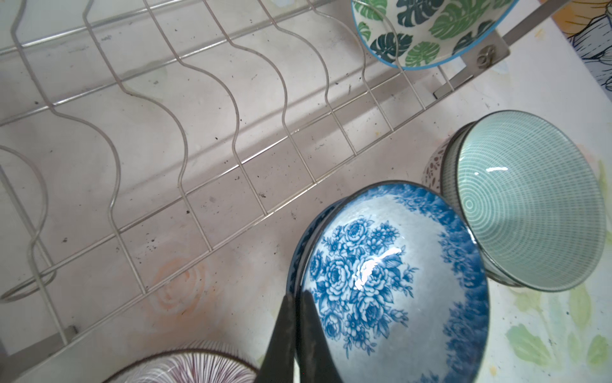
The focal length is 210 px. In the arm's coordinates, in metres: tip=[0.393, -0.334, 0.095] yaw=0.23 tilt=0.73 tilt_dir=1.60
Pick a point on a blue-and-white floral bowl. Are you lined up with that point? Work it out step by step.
Blue-and-white floral bowl: at (391, 284)
Going straight down, the gripper lands at: (279, 280)
Offset right in the picture ≈ 0.063 m
Offset up in the picture ≈ 0.004 m
Picture right, in the arm's axes = (cos(yaw), sin(yaw)) = (cos(0.23), sin(0.23)) = (0.974, 0.228)
Picture up, in the arm's axes = (-sin(yaw), cos(yaw)) = (-0.228, 0.974)
Move = offset right × picture right + offset up × picture up = 0.063 × (0.974, 0.228) + 0.004 × (-0.228, 0.974) = (0.060, 0.018) m
Goal = tip + move = (0.393, -0.334) + (0.060, 0.018) = (0.453, -0.316) m
Length of the move = √(0.060² + 0.018²) = 0.063 m
Lined up (within 0.02 m)? 0.063 ≥ 0.02, so no
